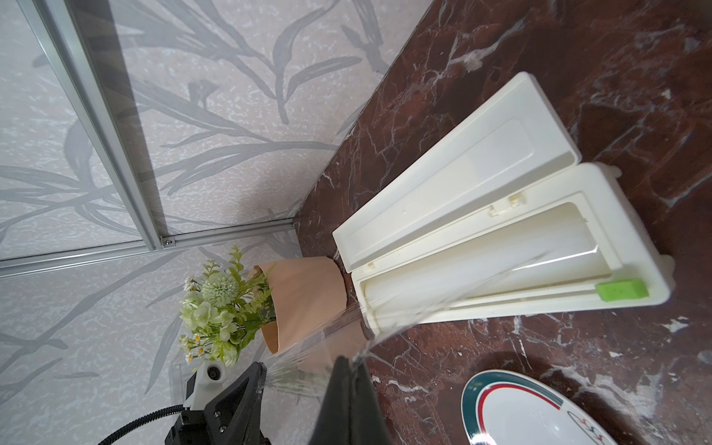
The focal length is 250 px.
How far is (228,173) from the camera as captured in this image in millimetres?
551

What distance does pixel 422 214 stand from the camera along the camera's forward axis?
28.9cm

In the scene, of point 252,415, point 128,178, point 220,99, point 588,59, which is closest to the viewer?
point 588,59

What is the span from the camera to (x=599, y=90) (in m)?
0.213

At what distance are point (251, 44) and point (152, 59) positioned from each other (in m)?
0.117

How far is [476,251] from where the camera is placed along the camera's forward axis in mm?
248

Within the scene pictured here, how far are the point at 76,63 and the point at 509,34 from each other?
437 mm

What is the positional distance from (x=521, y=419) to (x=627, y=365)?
0.445ft

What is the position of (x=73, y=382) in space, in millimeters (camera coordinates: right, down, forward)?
(-608, 328, 553)

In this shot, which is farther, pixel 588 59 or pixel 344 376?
pixel 588 59

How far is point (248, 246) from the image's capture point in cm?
81.9

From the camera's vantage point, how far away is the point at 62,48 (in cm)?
23.5

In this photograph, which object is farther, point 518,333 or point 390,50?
point 390,50

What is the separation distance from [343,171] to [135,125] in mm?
359

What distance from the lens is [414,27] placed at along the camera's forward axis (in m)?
0.374

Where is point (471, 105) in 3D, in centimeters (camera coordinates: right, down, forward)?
(15.1, -13.5, 30.6)

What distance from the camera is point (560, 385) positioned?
267mm

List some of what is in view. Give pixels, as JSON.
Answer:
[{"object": "plastic wrap", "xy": [424, 308]}]
